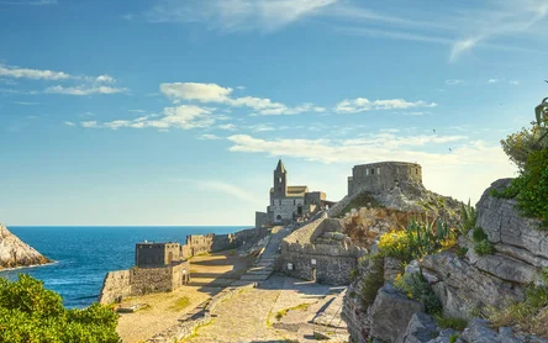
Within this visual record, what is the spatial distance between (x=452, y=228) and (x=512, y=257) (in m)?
5.20

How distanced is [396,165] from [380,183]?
296 centimetres

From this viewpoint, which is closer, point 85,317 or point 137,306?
point 85,317

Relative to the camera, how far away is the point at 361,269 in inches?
684

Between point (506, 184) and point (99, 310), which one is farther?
point (506, 184)

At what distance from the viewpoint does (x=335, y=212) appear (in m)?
51.8

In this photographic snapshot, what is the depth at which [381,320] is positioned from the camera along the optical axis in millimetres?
12286

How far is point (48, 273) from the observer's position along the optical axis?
68.3m

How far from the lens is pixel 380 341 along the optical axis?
12193mm

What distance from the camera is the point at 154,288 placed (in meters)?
33.4

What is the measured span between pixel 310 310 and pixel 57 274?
59.9 meters

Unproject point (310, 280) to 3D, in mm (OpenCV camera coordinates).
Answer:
(2997, 9174, 33827)

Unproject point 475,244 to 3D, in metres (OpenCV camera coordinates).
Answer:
(5.04, 1.87, 10.55)

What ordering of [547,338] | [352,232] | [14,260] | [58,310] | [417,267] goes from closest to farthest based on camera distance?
[547,338] → [58,310] → [417,267] → [352,232] → [14,260]

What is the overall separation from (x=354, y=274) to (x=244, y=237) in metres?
54.6

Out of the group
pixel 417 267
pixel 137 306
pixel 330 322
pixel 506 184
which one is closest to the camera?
pixel 506 184

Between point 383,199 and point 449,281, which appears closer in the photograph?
point 449,281

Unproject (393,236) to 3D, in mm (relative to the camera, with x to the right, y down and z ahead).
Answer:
(4651, 2581, 16284)

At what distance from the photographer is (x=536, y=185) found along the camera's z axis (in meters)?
9.44

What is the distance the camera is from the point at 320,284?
107 ft

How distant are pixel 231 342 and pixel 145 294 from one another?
19730mm

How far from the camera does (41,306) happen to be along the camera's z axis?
291 inches

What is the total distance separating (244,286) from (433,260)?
19.4 meters
